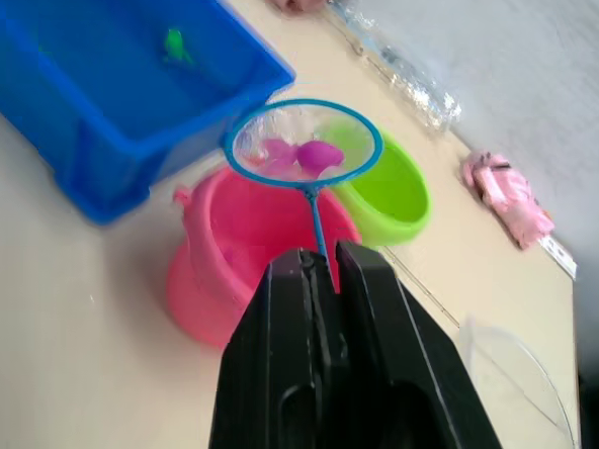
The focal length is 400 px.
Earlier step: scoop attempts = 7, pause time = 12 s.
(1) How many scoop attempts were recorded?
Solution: There were 7 scoop attempts recorded.
(2) depth from camera for the spot at (66,100)
Roughly is fine.
Solution: 22 cm
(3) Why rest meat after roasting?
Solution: Resting lets the juices settle back through the meat so it stays moist when cut.
(4) Which one's further back, the spot located at (320,157) or the spot at (447,355)?
Solution: The spot located at (320,157)
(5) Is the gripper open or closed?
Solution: The gripper is closed around the handle of the net.
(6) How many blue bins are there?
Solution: There is one blue bin.
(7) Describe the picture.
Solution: A black gripper holds a small blue-rimmed net with pink and purple items in it above a pink container, with a green bowl and a blue bin nearby on a pale surface.
